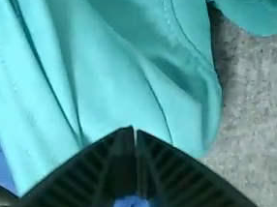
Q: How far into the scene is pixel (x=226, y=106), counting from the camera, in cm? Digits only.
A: 22.1
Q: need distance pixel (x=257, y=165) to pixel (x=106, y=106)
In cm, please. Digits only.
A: 10.0
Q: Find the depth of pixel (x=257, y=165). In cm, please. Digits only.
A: 22.6
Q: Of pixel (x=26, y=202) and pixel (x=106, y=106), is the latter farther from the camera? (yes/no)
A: yes
